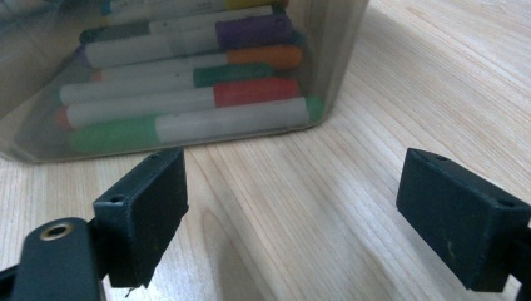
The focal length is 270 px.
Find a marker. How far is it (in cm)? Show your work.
Location: (241, 122)
Edge pixels: (69, 143), (322, 111)
Apparent size = √((322 - 69)² + (143 - 111)²) = 255 px
Real size ≈ 14.1 cm
Distance = focal length · real size / apparent size = 270 · 14.1 / 255 = 14.9 cm
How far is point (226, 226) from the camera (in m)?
0.123
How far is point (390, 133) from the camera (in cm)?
15.3
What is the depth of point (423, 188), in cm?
8.2
